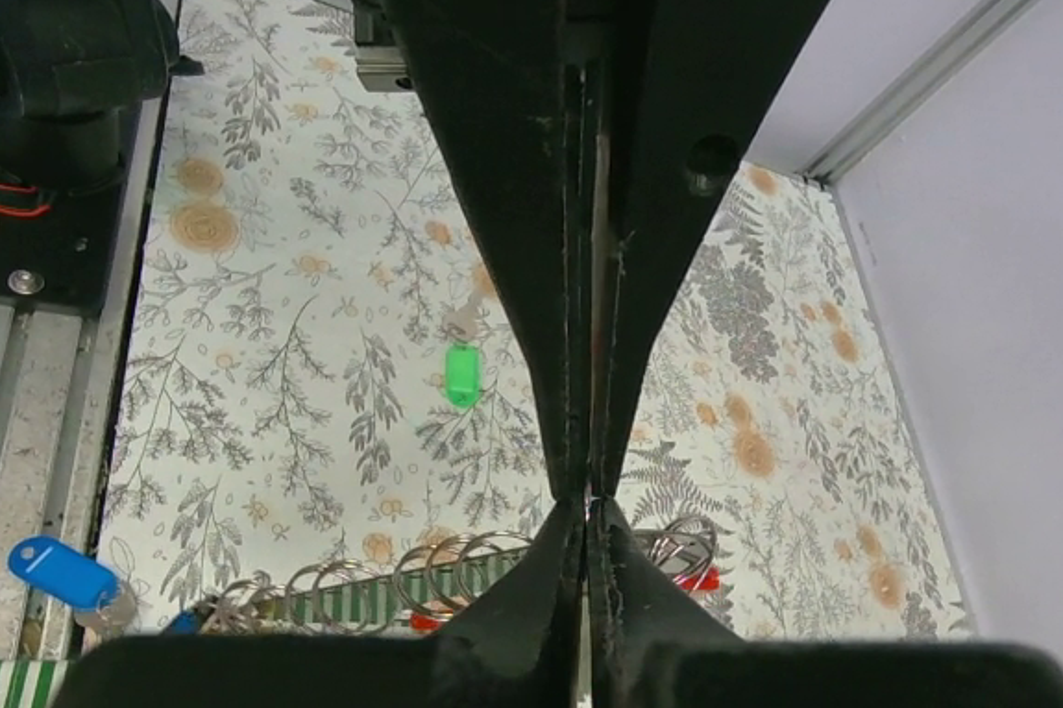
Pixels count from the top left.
The blue plastic tag — real length? Roughly is fine.
5 centimeters.
Give me the depth of the blue plastic tag. Roughly is fine.
34 centimeters.
how far away is the green-and-white striped cloth @ (24, 684) from the camera in this shot
Roughly is fine.
32 centimeters.
how far away is the blue plastic tag @ (41, 561) from the green-and-white striped cloth @ (24, 684)
Roughly is fine.
6 centimeters.
